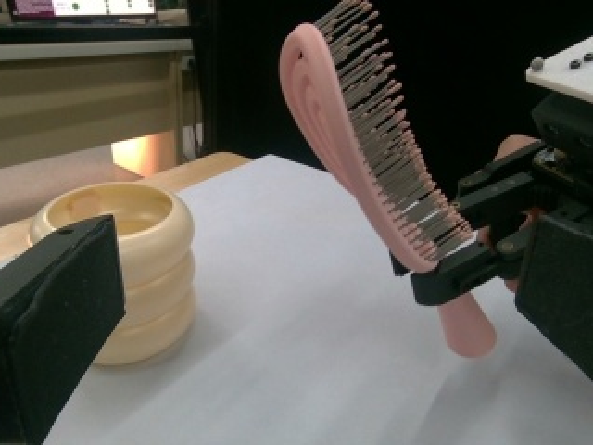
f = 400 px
Let me know the depth of the surface at x=523, y=214.
Answer:
23.5 cm.
How far does the surface at x=486, y=232 sit from the surface at x=149, y=143?
Answer:
198.1 cm.
Let me know the depth of the surface at x=590, y=102.
Answer:
19.1 cm.
Please report the distance between the lens and the surface at x=138, y=88.
Answer:
167.7 cm.
Need to know the nearer one: the surface at x=149, y=143 or the surface at x=106, y=310.
Answer:
The surface at x=106, y=310.
